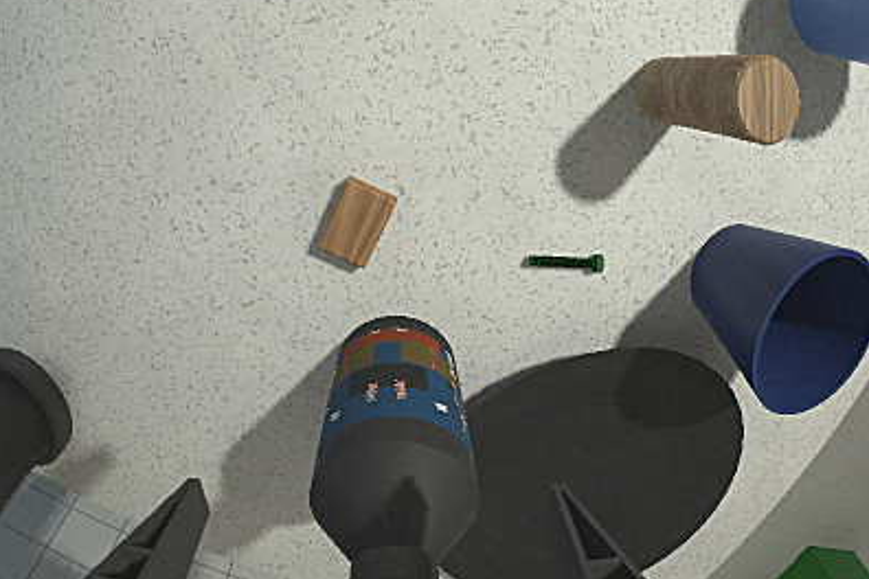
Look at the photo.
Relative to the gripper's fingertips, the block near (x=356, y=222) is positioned 1.7 centimeters to the left, 3.4 centimeters up and 14.7 centimeters forward.
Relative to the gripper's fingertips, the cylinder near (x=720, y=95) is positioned 12.2 centimeters to the right, 10.0 centimeters up and 8.2 centimeters forward.
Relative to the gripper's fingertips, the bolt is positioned 9.0 centimeters to the right, 1.2 centimeters up and 15.6 centimeters forward.
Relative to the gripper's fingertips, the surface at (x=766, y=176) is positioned 21.4 centimeters to the right, 6.3 centimeters up and 16.4 centimeters forward.
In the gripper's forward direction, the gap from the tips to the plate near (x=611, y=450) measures 16.3 centimeters.
